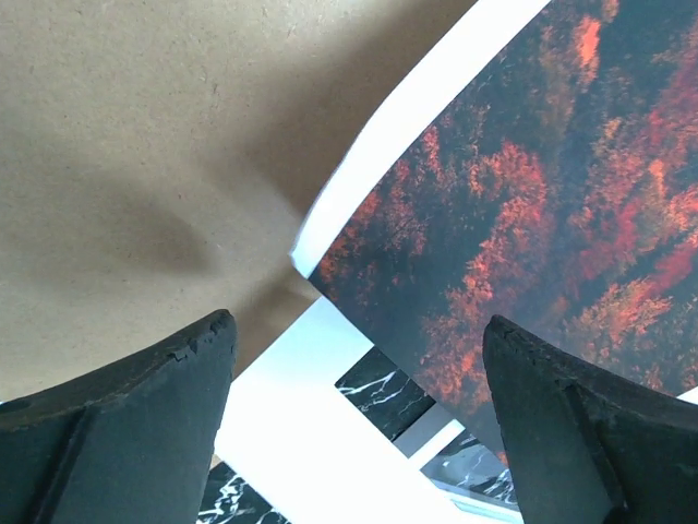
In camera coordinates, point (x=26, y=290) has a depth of 14.8 cm.
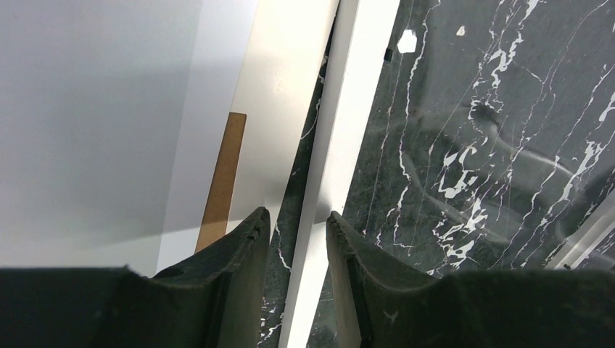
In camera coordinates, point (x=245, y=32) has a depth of 9.9 cm.
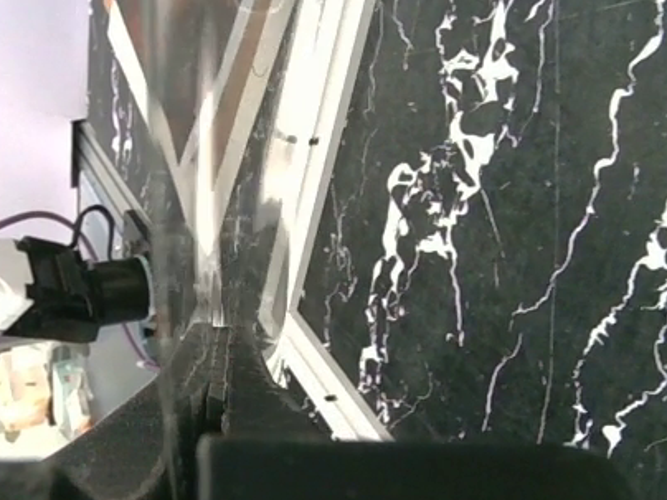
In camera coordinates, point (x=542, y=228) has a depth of 28.8 cm.
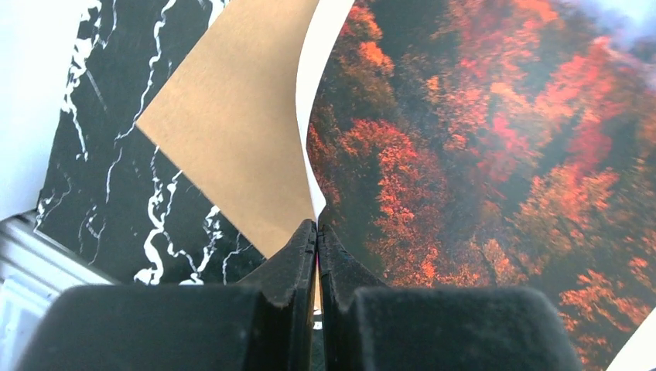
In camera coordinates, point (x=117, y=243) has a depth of 30.1 cm.
